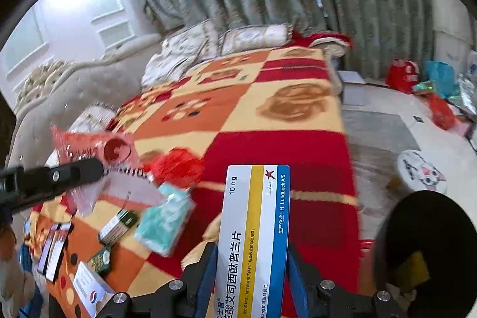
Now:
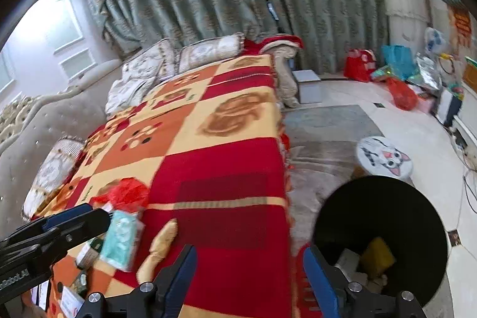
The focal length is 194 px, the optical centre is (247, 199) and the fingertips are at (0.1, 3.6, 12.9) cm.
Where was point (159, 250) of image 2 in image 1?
[216, 236]
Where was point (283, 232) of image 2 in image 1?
[355, 234]
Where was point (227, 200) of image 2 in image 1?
[296, 190]
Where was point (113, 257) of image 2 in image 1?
[152, 237]
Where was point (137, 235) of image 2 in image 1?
[186, 216]
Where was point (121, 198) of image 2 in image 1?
[170, 170]
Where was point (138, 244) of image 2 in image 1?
[185, 226]
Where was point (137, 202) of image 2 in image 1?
[188, 178]
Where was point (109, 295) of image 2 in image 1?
[135, 294]
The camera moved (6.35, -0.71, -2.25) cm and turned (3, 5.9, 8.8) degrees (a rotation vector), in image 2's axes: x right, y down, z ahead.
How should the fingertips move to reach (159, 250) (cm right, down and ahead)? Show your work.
Match in image 1: (216, 236)
Lens distortion: too large to triangulate
Depth ≈ 22.0 cm
Right of the camera ≈ -11.0 cm
Down from the camera ≈ 6.3 cm
Offset = (right, down, depth) − fingertips = (-11.0, 6.3, 22.0) − (0.1, 3.6, 12.9) = (-11.1, 2.7, 9.1) cm
Would closing now pinch that exact spot? no
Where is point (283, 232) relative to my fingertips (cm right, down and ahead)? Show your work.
Match in image 1: (355, 234)
Lens distortion: too large to triangulate
Depth ≈ 21.4 cm
Right of the camera = (x − centre x) × depth / focal length = (283 − 247) × 21.4 / 194 = 4.0 cm
Down from the camera = (y − centre y) × depth / focal length = (232 − 199) × 21.4 / 194 = 3.6 cm
Offset = (right, down, depth) − fingertips = (4.0, 3.6, 21.4) − (0.1, 3.6, 12.9) = (3.9, 0.0, 8.5) cm
Would closing now pinch that exact spot? no
